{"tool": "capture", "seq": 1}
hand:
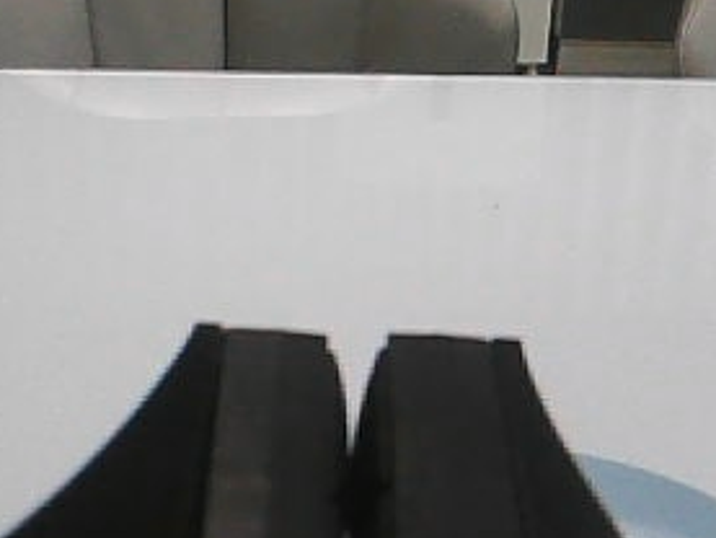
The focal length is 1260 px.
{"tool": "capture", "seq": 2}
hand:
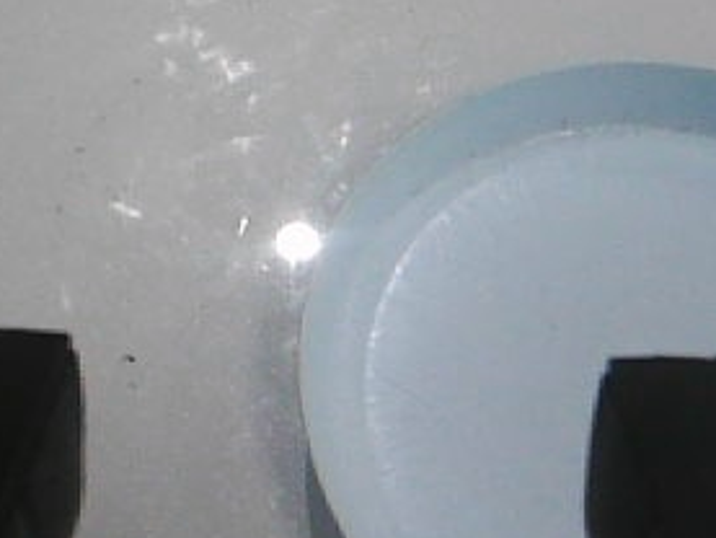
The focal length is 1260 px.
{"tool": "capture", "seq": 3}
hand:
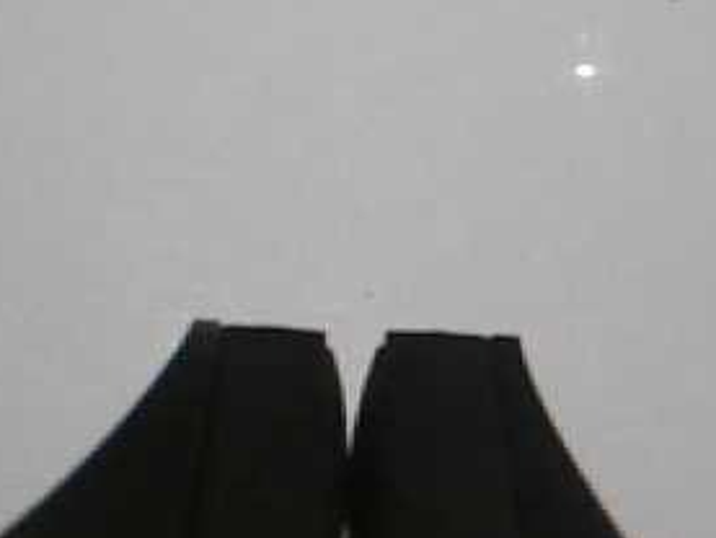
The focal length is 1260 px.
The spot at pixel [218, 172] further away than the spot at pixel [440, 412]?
yes

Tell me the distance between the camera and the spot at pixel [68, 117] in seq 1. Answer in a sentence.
That's 0.803 metres.

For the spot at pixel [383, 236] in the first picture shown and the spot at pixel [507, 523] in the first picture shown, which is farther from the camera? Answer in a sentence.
That would be the spot at pixel [383, 236] in the first picture shown.

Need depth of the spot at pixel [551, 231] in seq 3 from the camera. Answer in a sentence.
I'd estimate 0.509 metres.

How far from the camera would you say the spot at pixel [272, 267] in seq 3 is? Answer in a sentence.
It's 0.498 metres away.

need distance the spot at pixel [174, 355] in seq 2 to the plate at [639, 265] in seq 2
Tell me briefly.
approx 0.127 metres

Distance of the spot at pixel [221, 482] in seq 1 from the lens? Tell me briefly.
0.092 metres, roughly.

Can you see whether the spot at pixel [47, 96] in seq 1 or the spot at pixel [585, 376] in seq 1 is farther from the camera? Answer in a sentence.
I'd go with the spot at pixel [47, 96] in seq 1.

